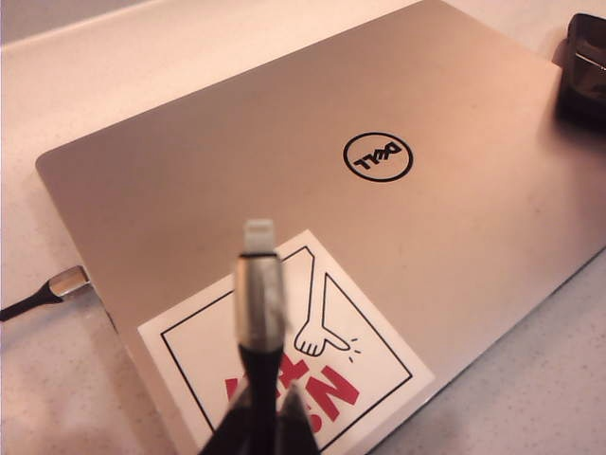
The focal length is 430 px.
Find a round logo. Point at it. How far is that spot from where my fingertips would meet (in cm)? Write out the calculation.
Where the fingertips would meet: pixel (269, 401), depth ≈ 9.5 cm
Round logo: pixel (377, 156), depth ≈ 24.9 cm
Forward = object depth − fingertip depth = 24.9 − 9.5 = 15.4 cm
Right of the fingertips ≈ 4.8 cm
Down from the fingertips ≈ -8.0 cm
Total distance = √(forward² + right² + down²) = √(15.4² + 4.8² + (-8.0)²) = 18.0 cm
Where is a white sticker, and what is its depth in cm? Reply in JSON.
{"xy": [356, 372], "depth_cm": 17.7}
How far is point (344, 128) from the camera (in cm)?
26.4
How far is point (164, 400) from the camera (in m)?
0.170
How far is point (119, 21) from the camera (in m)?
0.370
